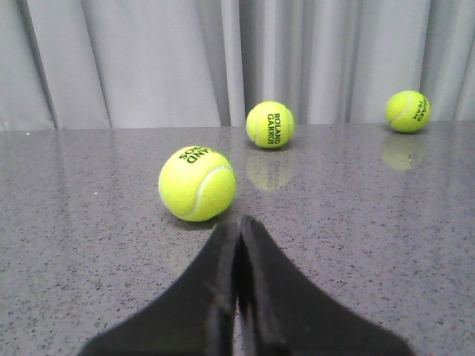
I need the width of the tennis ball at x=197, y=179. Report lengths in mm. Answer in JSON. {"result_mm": 67}
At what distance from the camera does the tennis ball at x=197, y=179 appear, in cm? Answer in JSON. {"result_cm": 30.1}
